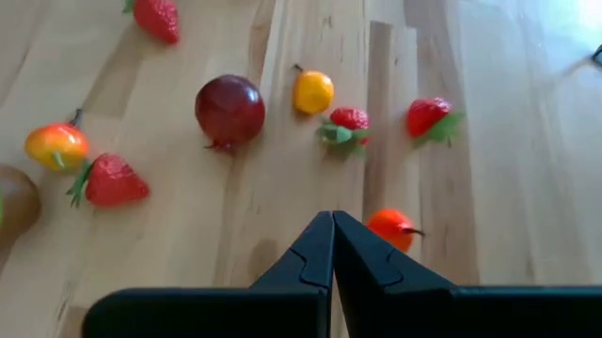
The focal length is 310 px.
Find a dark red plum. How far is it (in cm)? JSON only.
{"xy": [229, 108], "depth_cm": 19.1}
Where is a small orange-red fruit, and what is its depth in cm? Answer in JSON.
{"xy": [390, 225], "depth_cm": 19.6}
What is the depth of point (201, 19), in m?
0.26
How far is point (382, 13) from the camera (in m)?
0.28
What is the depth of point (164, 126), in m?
0.22
